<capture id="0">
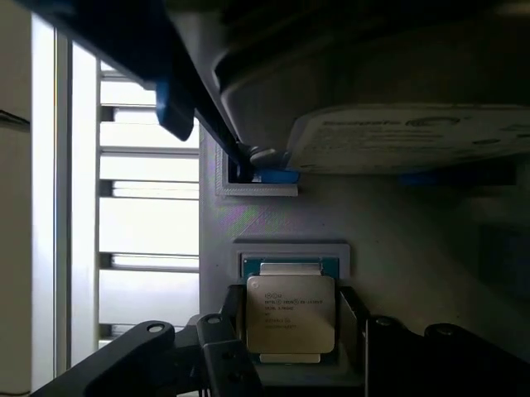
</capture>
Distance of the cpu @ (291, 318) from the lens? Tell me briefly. Close to 0.137 meters.
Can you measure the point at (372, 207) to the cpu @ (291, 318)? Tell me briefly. It's about 0.069 meters.
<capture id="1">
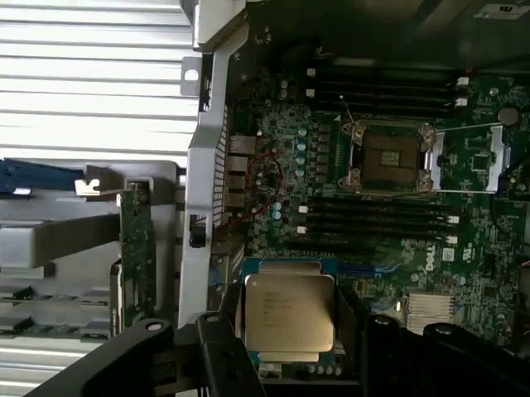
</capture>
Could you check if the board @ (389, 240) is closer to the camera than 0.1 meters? no
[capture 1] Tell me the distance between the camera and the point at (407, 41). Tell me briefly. Looks like 0.279 meters.
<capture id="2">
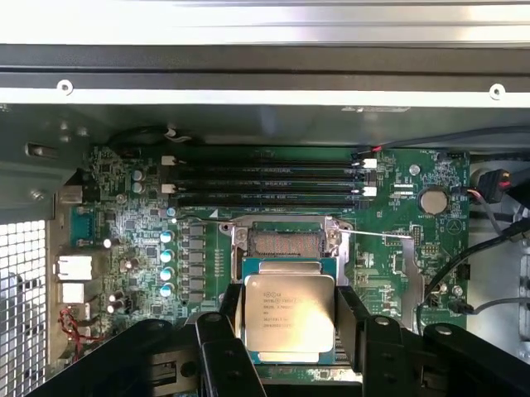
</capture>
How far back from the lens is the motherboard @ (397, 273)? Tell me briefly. 0.257 meters from the camera.
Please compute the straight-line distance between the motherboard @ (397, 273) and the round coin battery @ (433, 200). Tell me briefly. Approximately 0.064 meters.
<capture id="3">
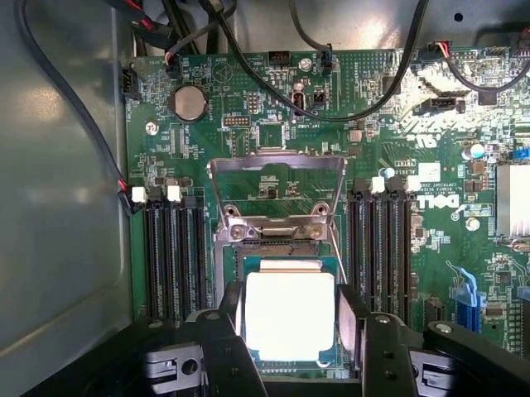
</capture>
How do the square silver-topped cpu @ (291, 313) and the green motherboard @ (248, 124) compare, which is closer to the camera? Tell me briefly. It looks like the square silver-topped cpu is nearer.
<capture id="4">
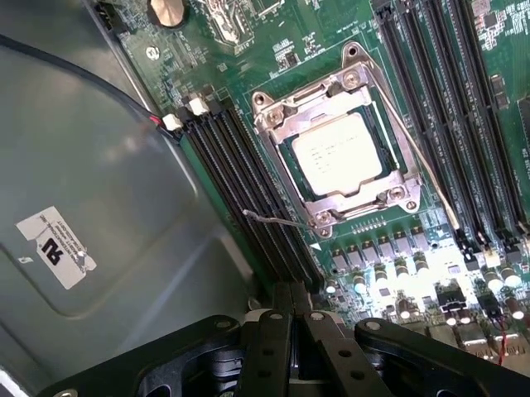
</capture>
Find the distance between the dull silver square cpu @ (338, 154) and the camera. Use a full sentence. The camera is 0.186 meters from the dull silver square cpu @ (338, 154).
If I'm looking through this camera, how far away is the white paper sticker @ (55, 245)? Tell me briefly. 0.125 meters.
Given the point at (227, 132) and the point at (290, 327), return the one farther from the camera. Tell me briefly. Farther: the point at (227, 132)
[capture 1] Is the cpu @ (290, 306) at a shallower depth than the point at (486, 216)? yes
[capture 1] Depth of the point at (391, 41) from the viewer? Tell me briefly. Estimated at 0.282 meters.
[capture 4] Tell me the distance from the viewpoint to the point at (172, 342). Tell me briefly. It's roughly 0.092 meters from the lens.
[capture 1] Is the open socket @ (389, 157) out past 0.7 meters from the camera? no
